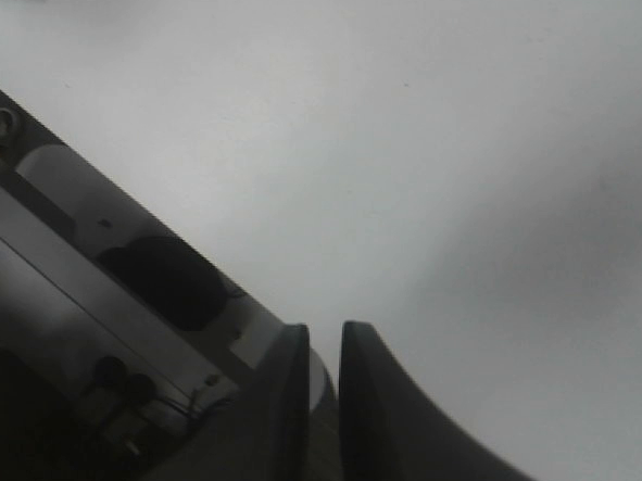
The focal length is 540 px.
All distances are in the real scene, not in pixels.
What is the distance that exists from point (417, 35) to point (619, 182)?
10.6cm

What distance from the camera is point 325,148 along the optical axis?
247 mm

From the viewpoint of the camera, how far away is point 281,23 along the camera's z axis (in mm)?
240

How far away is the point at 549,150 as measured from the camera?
23.3 centimetres

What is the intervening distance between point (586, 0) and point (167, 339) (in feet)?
0.80

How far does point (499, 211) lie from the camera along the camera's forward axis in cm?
24.1

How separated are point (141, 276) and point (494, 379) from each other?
179 millimetres

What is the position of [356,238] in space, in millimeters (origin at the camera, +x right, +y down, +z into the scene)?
(17, -1, 254)

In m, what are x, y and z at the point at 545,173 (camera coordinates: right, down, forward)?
(0.097, -0.029, 0.235)

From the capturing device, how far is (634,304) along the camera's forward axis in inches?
9.47

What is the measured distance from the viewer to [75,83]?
262 millimetres

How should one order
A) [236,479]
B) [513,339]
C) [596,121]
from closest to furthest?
[236,479]
[596,121]
[513,339]

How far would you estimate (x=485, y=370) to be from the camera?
25.7 cm

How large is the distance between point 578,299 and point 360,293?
0.318 feet

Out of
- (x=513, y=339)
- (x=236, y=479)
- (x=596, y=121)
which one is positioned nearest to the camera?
(x=236, y=479)

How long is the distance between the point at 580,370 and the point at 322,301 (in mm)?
121

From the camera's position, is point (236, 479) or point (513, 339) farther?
point (513, 339)

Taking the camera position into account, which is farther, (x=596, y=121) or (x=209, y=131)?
(x=209, y=131)

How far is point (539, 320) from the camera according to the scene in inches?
9.77

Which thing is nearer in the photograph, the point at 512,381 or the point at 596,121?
the point at 596,121

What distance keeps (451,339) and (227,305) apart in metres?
0.11

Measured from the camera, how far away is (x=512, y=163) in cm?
23.6

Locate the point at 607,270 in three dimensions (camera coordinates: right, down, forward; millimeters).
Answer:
(125, 13, 239)
